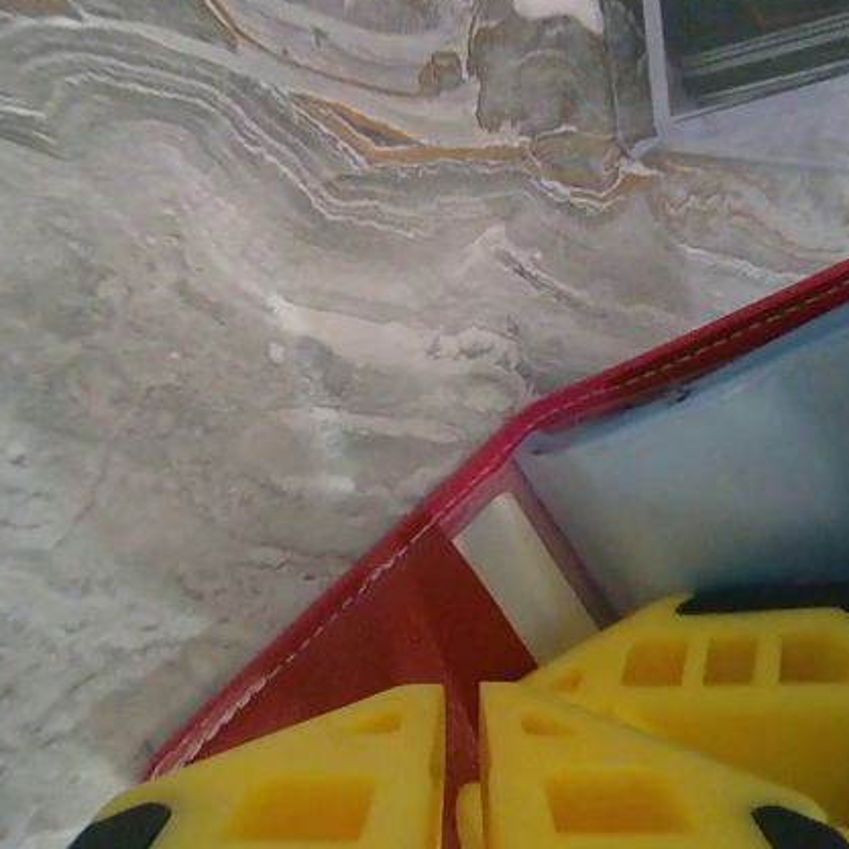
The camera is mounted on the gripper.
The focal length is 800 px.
Estimate how much forward motion is left before the fingertips draw even with the red card holder at pixel (410, 617).

Roughly 3.5 cm.

How far across, left or right, is the red card holder at pixel (410, 617) from the jaws?

From here, 0.8 cm left.

